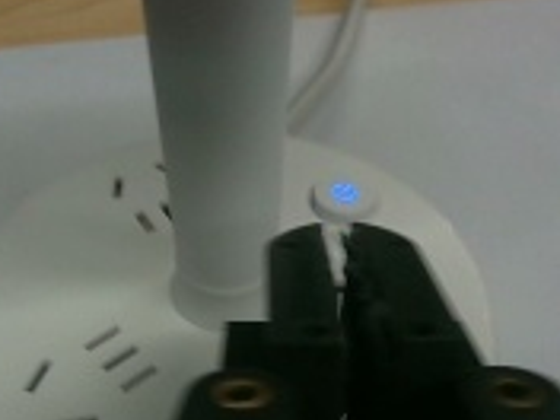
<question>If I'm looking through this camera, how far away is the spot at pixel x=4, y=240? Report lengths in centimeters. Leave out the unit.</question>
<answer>16.0</answer>
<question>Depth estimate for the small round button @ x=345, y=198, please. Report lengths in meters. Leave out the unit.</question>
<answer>0.171</answer>
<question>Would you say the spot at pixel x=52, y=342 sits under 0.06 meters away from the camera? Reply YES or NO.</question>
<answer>NO.</answer>
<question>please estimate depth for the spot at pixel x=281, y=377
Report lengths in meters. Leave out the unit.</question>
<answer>0.077</answer>
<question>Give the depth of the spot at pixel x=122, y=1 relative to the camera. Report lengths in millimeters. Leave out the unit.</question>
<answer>342</answer>
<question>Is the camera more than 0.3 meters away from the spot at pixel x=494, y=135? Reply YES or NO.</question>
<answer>NO.</answer>
